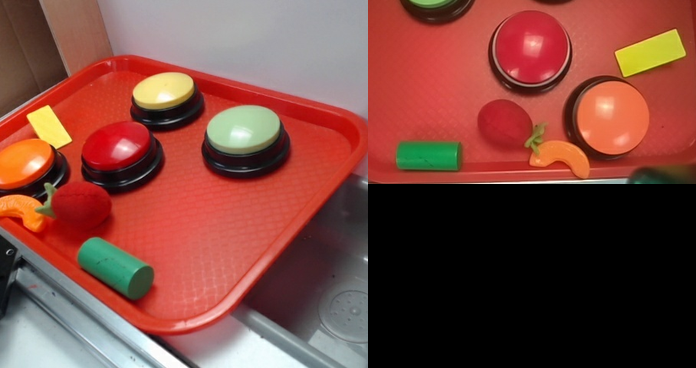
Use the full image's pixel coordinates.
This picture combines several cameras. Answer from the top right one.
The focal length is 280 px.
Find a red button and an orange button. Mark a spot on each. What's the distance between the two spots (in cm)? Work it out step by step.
Red button: pixel (530, 49), depth: about 26.2 cm
Orange button: pixel (611, 117), depth: about 26.4 cm
Difference across the image: about 10.0 cm
Depth difference = 26.4 - 26.2 = 0.2 cm
Total distance = sqrt(difference across the image^2 + depth difference^2) = sqrt(10.0^2 + 0.2^2) = 10.0 cm
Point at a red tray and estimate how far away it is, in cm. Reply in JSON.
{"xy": [434, 117], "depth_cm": 29.1}
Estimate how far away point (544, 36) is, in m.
0.263
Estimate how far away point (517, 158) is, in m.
0.287
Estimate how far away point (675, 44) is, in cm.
29.1
